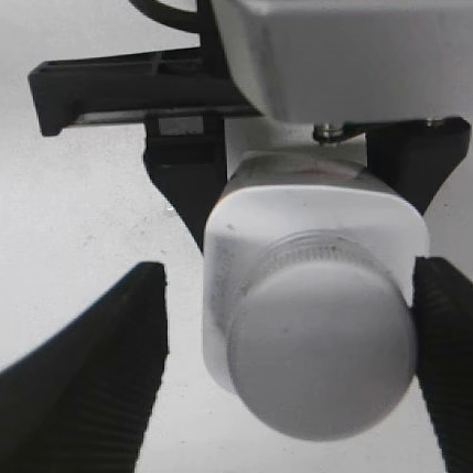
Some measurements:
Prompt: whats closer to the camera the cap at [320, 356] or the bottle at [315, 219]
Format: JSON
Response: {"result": "cap"}

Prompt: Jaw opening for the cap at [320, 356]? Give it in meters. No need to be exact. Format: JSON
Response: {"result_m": 0.04}

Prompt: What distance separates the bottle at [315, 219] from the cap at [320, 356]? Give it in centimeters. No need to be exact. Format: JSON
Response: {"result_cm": 3}

